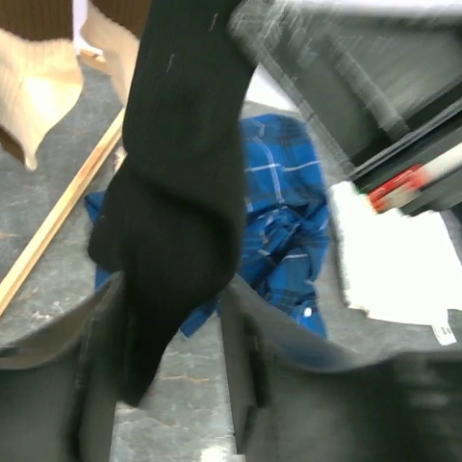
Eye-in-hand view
> I need the distance from the fingertips to the black sock.
~0.9 inches
